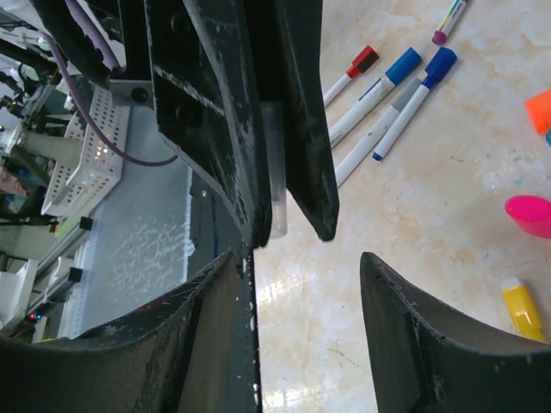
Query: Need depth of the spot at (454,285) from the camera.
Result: 9.3 inches
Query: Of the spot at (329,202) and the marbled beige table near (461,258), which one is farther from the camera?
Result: the marbled beige table near (461,258)
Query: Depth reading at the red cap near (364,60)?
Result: 14.1 inches
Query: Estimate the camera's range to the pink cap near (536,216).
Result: 7.3 inches
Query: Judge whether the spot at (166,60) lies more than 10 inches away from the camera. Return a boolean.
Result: false
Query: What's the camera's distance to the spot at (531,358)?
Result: 1.6 inches
